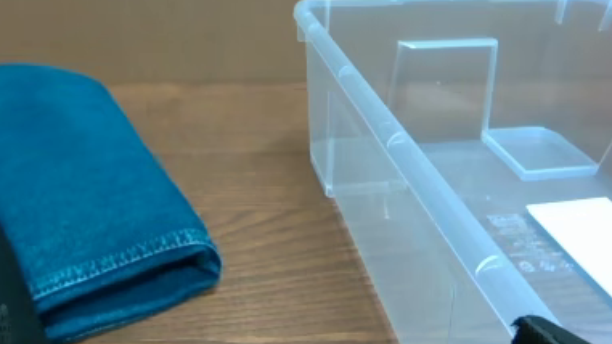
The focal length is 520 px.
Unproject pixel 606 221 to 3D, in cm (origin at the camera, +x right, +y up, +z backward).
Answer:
(22.2, -3.6, -41.0)

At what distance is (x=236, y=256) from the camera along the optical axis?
0.36m

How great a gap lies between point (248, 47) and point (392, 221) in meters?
0.38

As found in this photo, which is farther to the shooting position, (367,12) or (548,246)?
(367,12)

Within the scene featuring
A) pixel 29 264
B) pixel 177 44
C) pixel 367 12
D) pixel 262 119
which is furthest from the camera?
pixel 177 44

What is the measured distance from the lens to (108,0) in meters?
0.55

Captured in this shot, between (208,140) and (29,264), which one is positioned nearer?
(29,264)

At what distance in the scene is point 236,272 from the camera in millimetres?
347

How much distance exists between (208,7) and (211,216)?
27.9cm

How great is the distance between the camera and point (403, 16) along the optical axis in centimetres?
44.2

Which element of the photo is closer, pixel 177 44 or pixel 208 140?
pixel 208 140

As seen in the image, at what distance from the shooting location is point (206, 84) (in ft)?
1.99

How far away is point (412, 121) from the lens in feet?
1.59

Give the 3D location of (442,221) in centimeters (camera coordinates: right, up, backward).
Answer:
(4.8, -1.7, -19.1)

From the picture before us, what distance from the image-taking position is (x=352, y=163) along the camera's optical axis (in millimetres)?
338

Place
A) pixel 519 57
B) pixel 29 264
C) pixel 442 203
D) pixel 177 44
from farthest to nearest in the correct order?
1. pixel 177 44
2. pixel 519 57
3. pixel 29 264
4. pixel 442 203

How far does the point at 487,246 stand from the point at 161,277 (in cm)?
20.2

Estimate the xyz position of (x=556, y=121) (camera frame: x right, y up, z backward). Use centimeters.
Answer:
(23.7, 4.9, -51.6)

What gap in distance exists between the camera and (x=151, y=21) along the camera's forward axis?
0.57 m

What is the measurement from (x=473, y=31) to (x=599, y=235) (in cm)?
19.1

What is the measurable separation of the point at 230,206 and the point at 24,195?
5.94 inches

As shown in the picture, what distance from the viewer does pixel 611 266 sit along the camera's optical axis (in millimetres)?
369

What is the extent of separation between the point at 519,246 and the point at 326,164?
14.9 cm
